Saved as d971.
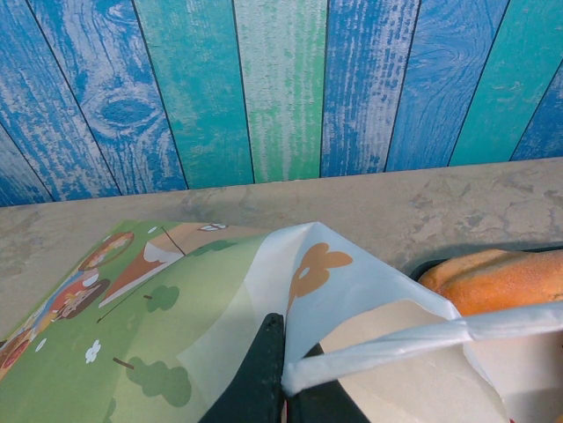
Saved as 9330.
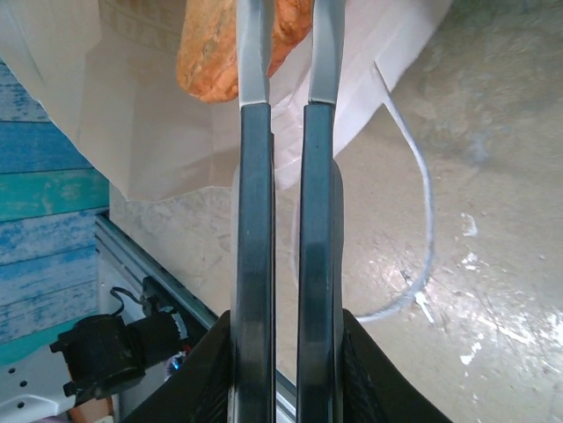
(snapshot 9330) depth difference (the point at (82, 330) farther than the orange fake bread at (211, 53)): 226 mm
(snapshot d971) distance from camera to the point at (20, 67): 357 mm
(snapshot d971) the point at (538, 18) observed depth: 368 mm
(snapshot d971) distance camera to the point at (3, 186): 457 mm
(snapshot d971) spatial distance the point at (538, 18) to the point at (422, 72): 125 mm
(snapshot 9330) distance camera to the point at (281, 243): 323 mm
